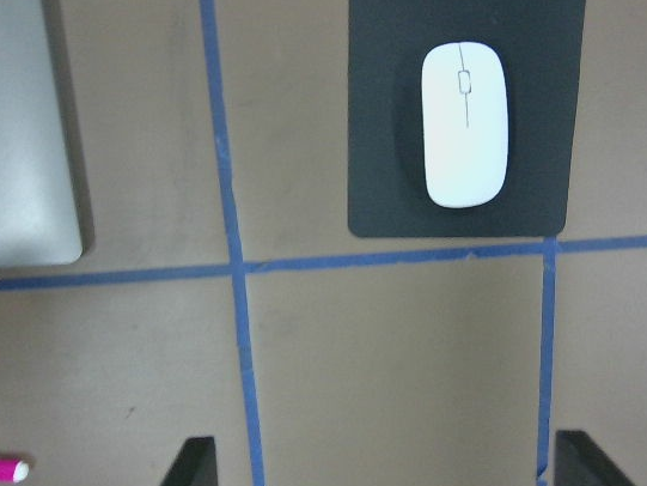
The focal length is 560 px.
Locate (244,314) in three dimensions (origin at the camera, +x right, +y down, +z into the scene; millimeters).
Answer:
(-60, 54, 427)

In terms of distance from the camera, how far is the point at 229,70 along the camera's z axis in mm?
386

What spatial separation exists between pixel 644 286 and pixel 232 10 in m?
0.37

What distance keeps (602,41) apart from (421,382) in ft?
0.94

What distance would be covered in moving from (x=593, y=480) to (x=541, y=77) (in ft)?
1.10

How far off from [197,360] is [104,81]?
0.21 metres

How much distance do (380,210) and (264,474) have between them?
238 mm

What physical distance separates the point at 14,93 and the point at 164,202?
12.0 cm

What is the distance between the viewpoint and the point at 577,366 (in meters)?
0.44

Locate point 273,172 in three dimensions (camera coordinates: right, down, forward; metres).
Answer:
(-0.036, -0.050, 0.403)

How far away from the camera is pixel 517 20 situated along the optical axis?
38.2 cm

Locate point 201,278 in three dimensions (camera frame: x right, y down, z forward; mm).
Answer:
(-91, 26, 420)

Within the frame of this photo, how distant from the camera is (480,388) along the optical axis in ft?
1.46

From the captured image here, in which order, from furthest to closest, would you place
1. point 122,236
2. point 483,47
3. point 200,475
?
point 122,236 > point 483,47 > point 200,475

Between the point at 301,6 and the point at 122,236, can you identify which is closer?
the point at 301,6

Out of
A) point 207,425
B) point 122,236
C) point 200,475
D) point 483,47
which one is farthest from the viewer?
point 207,425

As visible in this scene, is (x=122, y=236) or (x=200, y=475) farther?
(x=122, y=236)

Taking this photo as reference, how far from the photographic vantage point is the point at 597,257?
1.387ft

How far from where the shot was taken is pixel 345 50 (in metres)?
0.39

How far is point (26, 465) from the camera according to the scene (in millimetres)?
452

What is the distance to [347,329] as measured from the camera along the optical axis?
43.2 cm

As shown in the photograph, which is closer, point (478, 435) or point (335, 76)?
point (335, 76)

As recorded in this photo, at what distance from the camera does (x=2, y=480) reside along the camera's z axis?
1.461 feet
